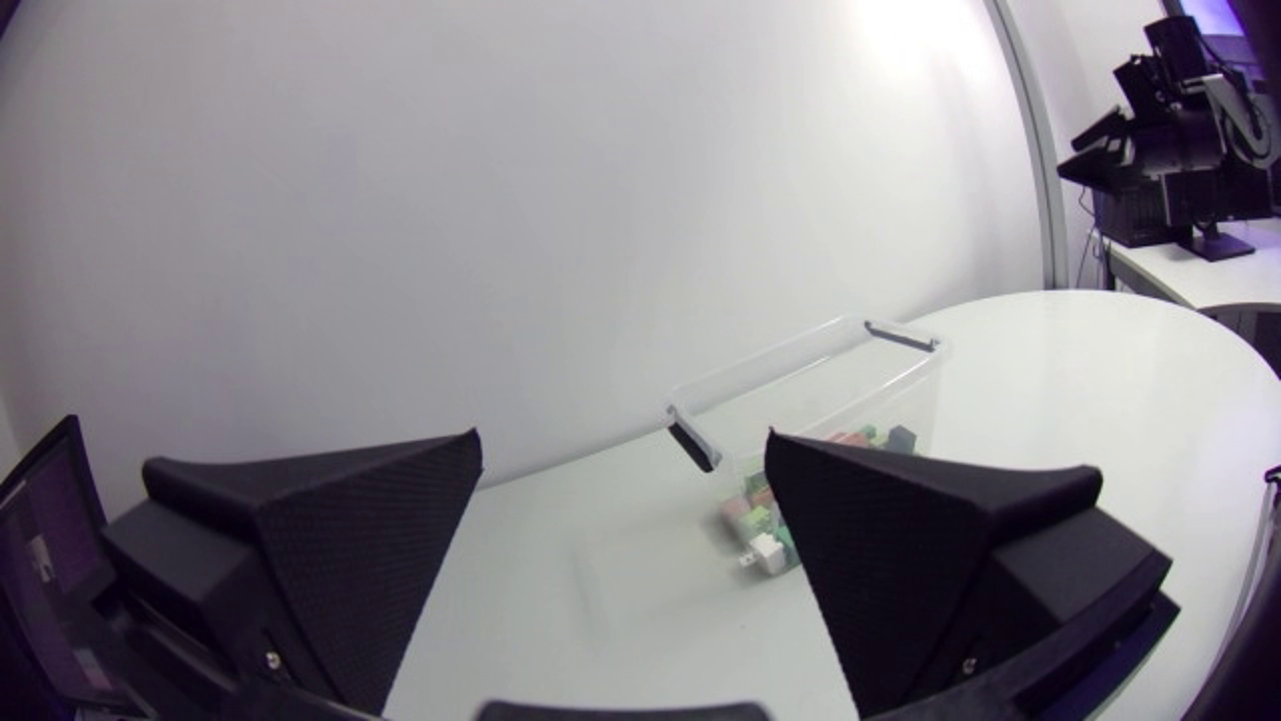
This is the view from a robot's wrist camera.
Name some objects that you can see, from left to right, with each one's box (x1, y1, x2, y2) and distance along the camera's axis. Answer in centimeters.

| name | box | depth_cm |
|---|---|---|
| clear plastic bin | [669, 316, 949, 575] | 54.7 |
| white power adapter | [739, 533, 787, 575] | 38.5 |

